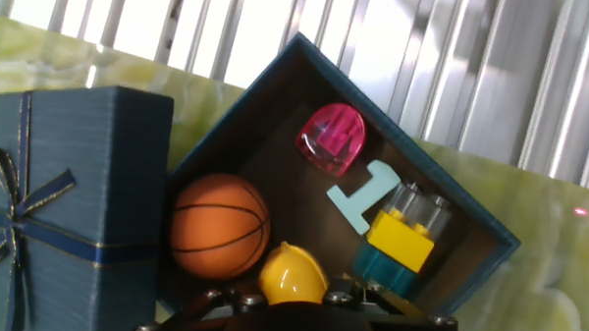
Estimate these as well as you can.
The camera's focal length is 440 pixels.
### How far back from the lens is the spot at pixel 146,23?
It's 12.0 inches away.

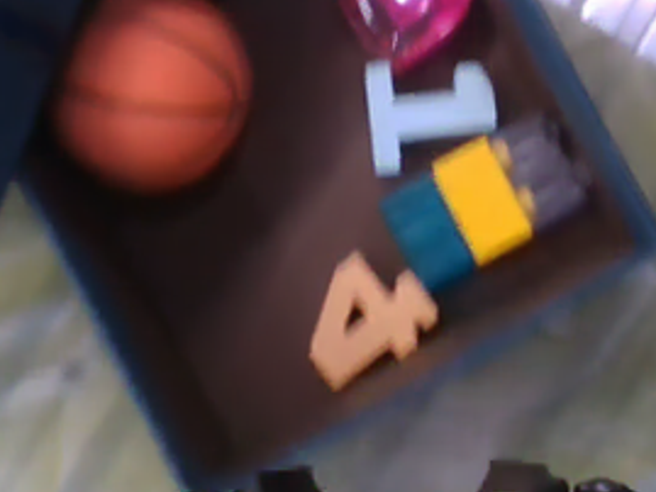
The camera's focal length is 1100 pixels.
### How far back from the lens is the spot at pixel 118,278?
It's 13.6 inches away.

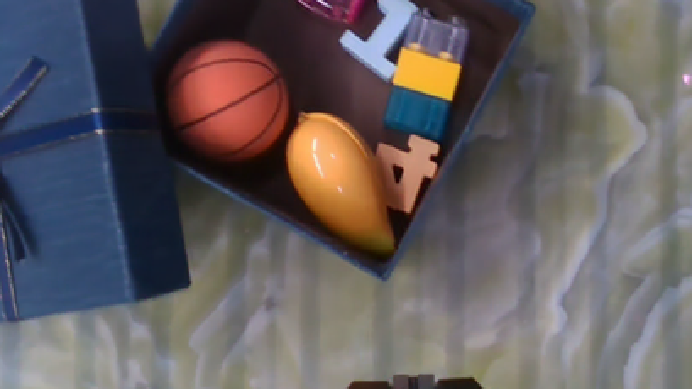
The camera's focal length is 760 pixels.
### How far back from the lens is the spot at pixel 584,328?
It's 16.3 inches away.

